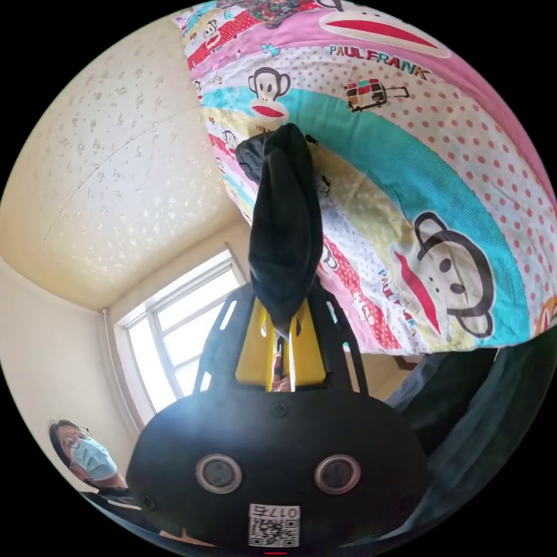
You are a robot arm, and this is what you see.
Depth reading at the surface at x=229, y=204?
Approx. 1.76 m

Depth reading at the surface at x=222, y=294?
Approx. 2.05 m

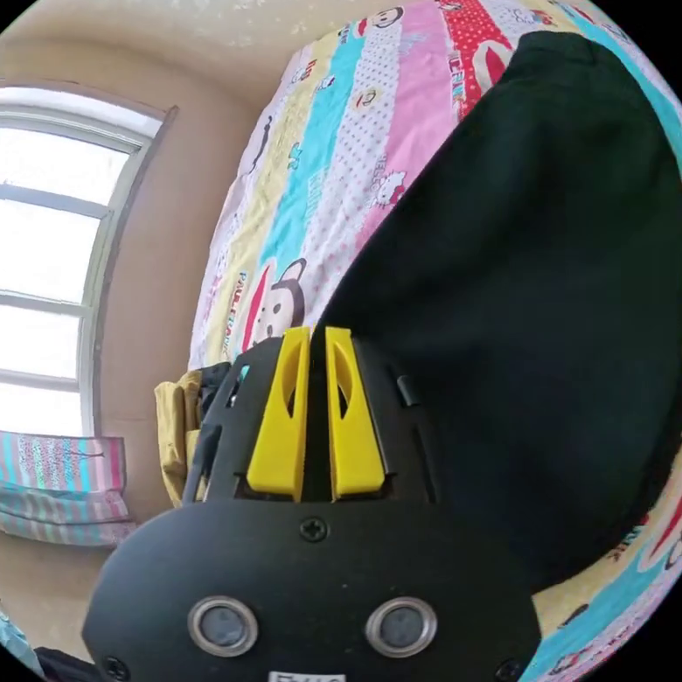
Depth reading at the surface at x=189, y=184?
Approx. 0.83 m

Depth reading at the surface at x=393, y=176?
Approx. 0.30 m

